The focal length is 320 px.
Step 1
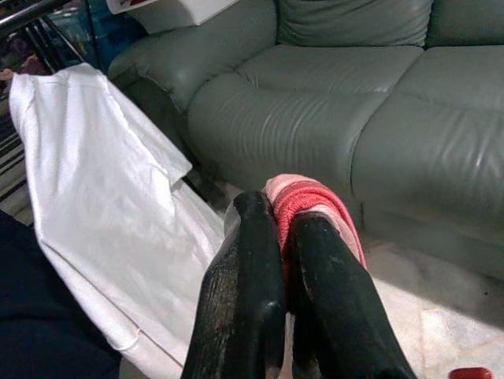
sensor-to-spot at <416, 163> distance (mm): 601
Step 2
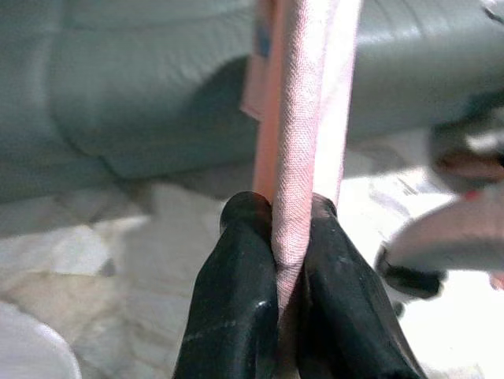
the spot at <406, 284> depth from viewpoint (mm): 483
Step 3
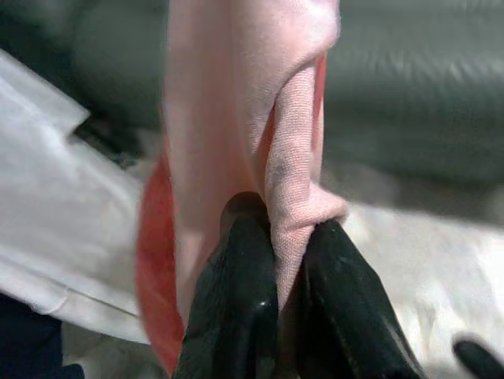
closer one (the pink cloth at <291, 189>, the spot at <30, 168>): pink cloth at <291, 189>
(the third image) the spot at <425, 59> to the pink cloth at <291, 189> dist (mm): 602
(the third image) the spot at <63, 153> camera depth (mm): 560
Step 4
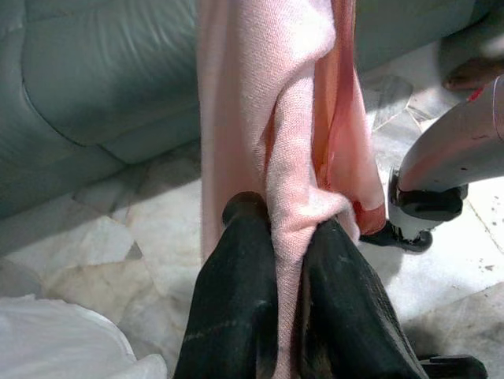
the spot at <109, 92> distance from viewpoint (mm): 591
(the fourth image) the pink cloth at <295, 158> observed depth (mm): 69
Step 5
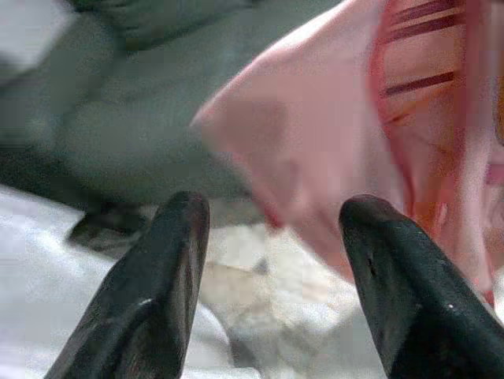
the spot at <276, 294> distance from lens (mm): 864
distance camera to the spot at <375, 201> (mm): 91
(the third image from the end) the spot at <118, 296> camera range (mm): 518
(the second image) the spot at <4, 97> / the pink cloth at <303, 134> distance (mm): 707
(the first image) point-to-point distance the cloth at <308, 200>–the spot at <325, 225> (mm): 13
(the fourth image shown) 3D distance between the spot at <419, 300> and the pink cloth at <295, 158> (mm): 770
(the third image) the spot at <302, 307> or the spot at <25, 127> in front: spot at <302, 307>
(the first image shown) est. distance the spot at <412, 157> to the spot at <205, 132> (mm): 562
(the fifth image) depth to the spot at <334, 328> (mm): 763
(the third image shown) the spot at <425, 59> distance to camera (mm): 544
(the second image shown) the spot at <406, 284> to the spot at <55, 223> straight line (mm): 906
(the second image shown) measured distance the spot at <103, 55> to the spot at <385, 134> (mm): 770
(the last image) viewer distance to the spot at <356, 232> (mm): 88
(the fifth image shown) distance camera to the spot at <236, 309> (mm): 891
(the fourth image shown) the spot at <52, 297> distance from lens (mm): 882
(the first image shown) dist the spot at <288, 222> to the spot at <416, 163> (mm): 607
